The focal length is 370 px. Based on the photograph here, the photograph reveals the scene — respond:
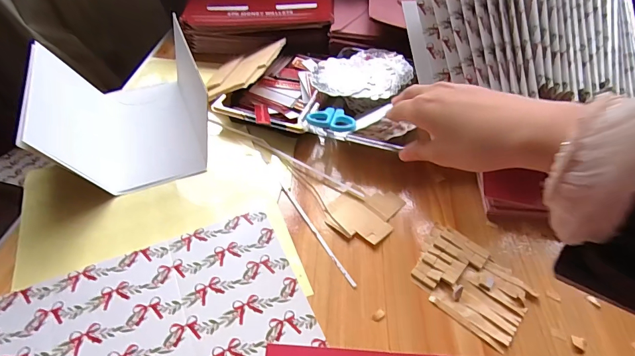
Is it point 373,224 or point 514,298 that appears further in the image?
point 373,224

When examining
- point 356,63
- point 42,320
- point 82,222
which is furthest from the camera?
point 356,63

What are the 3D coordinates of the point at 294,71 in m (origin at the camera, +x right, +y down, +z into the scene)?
(-0.029, -0.135, 0.467)

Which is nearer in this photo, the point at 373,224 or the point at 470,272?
the point at 470,272

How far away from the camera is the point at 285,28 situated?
0.510m

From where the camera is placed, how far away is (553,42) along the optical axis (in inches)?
12.57

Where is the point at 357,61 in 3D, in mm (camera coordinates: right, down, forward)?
(48, -140, 446)

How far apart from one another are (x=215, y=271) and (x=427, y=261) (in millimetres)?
172

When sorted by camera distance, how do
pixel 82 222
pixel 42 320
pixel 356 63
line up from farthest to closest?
pixel 356 63, pixel 82 222, pixel 42 320

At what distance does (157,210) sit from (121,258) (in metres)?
0.053

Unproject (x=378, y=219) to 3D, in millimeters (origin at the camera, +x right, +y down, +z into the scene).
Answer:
(55, 38, 337)

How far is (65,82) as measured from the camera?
507mm

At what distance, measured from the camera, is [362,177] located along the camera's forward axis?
37.5 centimetres

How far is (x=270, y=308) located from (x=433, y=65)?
27.1 centimetres

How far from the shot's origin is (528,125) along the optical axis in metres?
0.196

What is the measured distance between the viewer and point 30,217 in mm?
322

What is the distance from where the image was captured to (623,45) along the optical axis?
13.03 inches

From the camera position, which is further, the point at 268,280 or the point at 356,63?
the point at 356,63

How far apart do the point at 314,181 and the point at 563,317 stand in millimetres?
231

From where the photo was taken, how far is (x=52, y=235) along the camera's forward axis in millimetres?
314

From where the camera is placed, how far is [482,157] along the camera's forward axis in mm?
222

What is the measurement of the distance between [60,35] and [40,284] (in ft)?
1.996

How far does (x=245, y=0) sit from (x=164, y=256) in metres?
0.402
